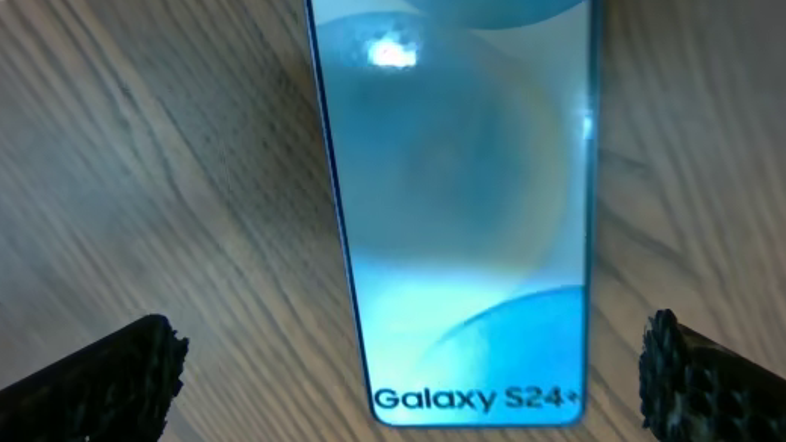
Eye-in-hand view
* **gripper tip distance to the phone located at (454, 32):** 0.079 m.
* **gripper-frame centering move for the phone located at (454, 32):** 0.010 m to the right / 0.048 m up.
